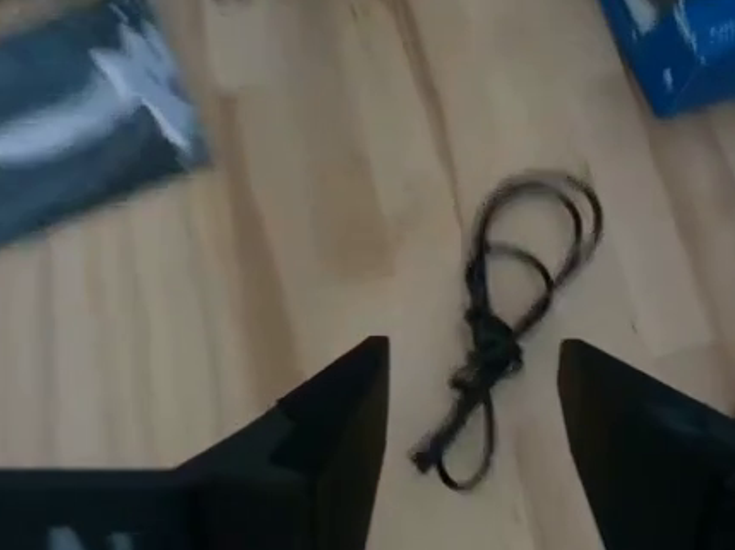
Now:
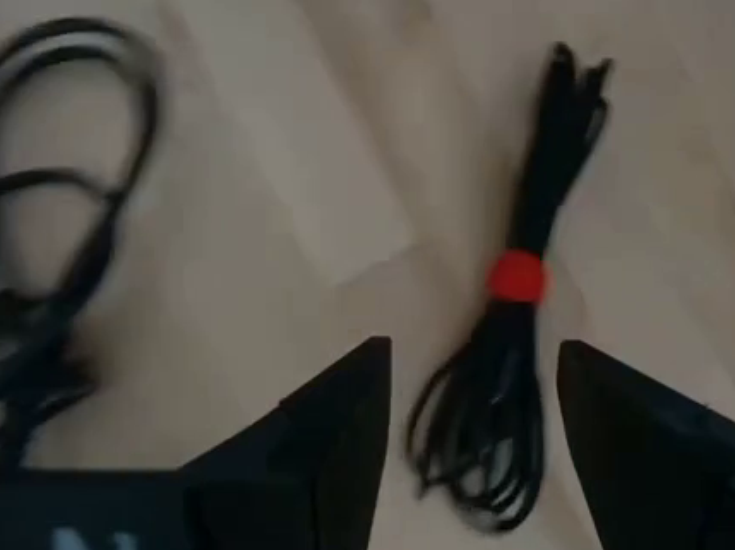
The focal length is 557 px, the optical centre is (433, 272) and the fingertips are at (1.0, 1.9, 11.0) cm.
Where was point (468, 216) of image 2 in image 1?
out of view
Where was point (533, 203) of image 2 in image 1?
out of view
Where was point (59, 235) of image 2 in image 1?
[517, 293]
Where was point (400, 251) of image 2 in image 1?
[702, 345]
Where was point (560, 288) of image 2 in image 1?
out of view
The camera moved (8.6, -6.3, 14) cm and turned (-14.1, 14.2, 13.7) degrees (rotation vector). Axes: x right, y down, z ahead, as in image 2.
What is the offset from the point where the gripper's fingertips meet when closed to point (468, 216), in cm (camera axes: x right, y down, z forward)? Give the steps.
In image 1: out of view, so can't triangulate
Estimated depth ≈ 22.9 cm
Right of the camera = (x - centre x) · depth / focal length = (468 - 433) · 22.9 / 557 = 1.4 cm
Down from the camera = (y - centre y) · depth / focal length = (216 - 272) · 22.9 / 557 = -2.3 cm
From the fingertips = (right, down, depth) - fingertips = (1.4, -2.3, 22.9) - (1.0, 1.9, 11.0) = (0.4, -4.2, 11.9) cm
If I closed now, would that point be between the fingertips? no
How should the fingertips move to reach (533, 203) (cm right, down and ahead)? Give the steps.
In image 1: out of view, so can't triangulate
Estimated depth ≈ 22.4 cm
Right of the camera = (x - centre x) · depth / focal length = (533 - 433) · 22.4 / 557 = 4.0 cm
Down from the camera = (y - centre y) · depth / focal length = (203 - 272) · 22.4 / 557 = -2.8 cm
From the fingertips = (right, down, depth) - fingertips = (4.0, -2.8, 22.4) - (1.0, 1.9, 11.0) = (3.0, -4.7, 11.4) cm
If I closed now, would that point be between the fingertips? no
